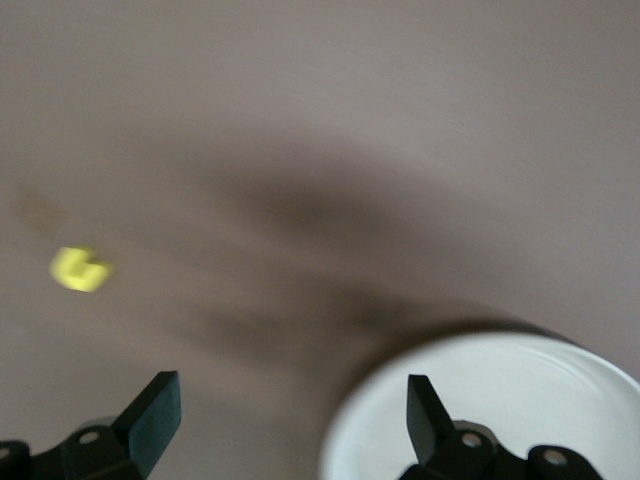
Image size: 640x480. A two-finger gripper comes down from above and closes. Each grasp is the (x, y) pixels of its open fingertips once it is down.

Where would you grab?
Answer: [[63, 232], [103, 300]]

